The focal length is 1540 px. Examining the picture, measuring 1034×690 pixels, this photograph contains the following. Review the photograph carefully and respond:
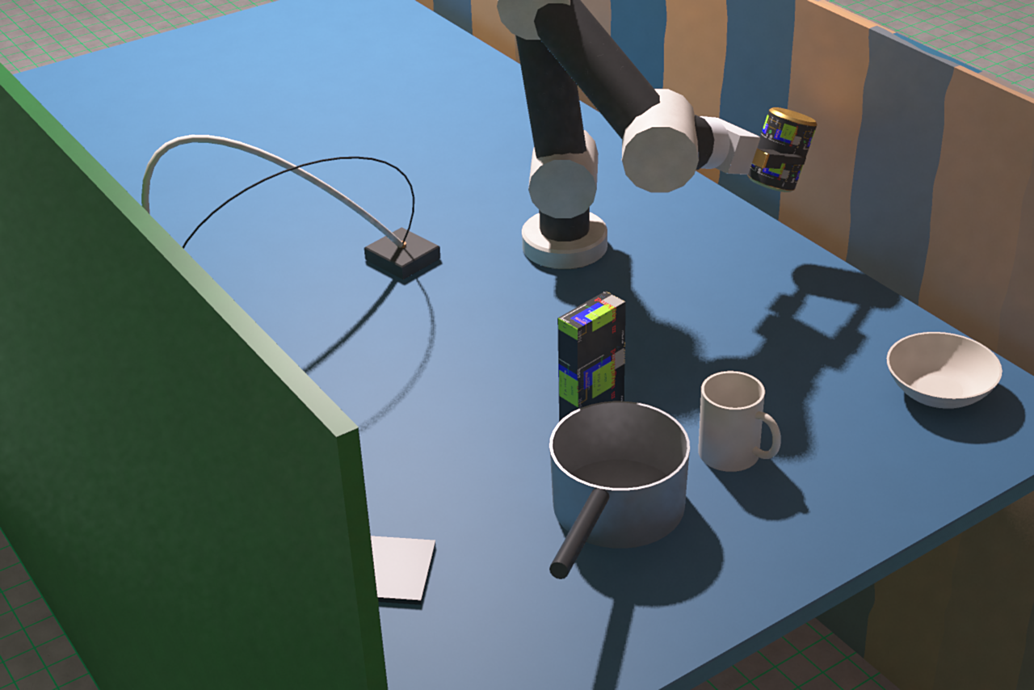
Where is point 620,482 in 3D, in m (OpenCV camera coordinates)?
(0.132, 0.175, 1.946)

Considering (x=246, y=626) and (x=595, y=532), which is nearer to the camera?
(x=246, y=626)

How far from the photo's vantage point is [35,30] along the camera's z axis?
508.0 centimetres

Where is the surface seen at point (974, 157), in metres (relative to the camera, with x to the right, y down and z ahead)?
(0.625, -0.255, 2.096)

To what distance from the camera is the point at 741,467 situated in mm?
1962

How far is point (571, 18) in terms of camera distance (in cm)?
210.8

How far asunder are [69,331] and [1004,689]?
5.072 feet

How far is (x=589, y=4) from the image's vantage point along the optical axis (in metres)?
2.738

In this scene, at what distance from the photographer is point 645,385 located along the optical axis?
211.5cm

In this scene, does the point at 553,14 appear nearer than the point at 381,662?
No

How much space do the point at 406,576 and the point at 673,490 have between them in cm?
33.3

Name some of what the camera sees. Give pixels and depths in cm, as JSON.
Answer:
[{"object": "box", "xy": [591, 354], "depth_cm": 195.4}, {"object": "pot", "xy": [620, 462], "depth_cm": 197.8}]

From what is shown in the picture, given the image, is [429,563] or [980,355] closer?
[429,563]

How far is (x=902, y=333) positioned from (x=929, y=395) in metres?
0.209

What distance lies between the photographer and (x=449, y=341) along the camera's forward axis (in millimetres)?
2214

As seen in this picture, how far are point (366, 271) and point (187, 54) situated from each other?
906 millimetres

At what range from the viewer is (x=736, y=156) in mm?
2152

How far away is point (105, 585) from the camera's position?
231.0 centimetres
